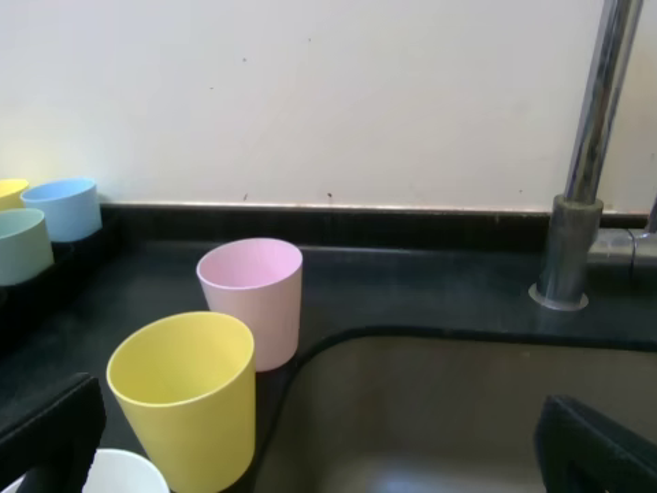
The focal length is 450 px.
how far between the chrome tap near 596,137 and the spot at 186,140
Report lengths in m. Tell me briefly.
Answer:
About 0.412 metres.
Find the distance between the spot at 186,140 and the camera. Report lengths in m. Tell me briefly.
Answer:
Somewhere near 0.520 metres.
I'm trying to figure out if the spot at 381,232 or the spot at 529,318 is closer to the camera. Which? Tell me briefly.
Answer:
Going with the spot at 529,318.
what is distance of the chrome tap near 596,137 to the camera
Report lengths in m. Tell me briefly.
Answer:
0.355 metres or so.
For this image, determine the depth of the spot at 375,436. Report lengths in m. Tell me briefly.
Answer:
Roughly 0.302 metres from the viewpoint.
